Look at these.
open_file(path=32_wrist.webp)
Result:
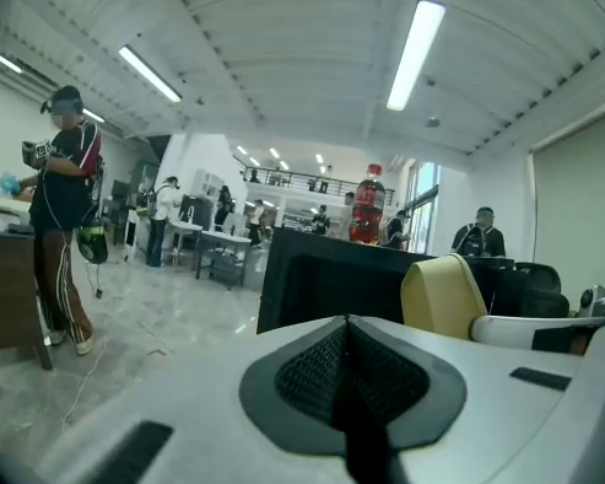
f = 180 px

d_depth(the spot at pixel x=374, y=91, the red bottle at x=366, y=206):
4 ft
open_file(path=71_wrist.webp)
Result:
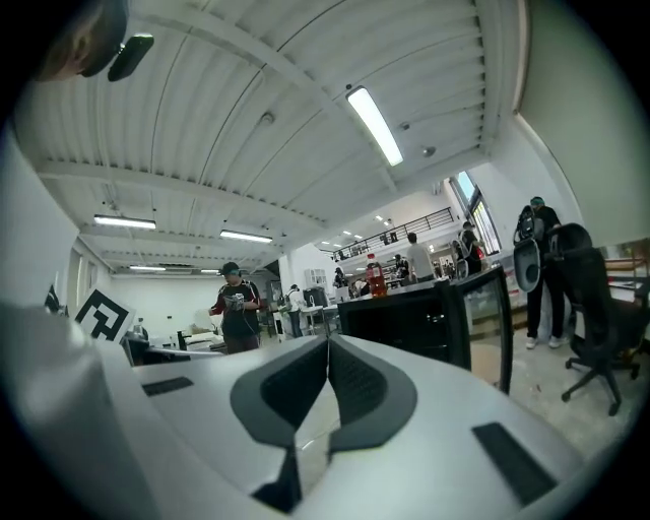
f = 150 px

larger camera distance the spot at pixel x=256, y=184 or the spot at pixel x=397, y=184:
the spot at pixel x=397, y=184
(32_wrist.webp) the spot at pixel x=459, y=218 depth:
8 ft
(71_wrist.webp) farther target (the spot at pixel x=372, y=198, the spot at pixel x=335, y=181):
the spot at pixel x=372, y=198
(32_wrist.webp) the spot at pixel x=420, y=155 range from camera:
8 ft
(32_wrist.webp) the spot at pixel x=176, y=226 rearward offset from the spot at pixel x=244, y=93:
2 ft
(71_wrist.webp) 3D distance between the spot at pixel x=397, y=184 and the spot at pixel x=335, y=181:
4 ft
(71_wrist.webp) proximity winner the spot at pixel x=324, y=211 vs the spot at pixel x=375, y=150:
the spot at pixel x=375, y=150
